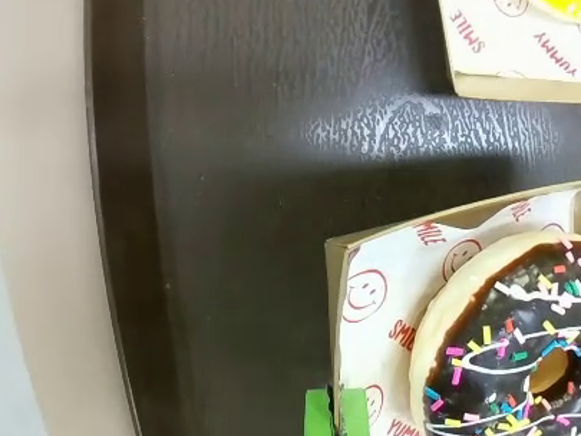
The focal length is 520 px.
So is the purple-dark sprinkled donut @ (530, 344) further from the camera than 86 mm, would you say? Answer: Yes
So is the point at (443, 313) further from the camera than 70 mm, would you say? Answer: Yes
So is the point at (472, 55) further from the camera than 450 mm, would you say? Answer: No
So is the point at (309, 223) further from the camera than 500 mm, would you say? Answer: No
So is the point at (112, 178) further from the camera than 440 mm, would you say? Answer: No
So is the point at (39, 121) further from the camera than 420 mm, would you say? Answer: No
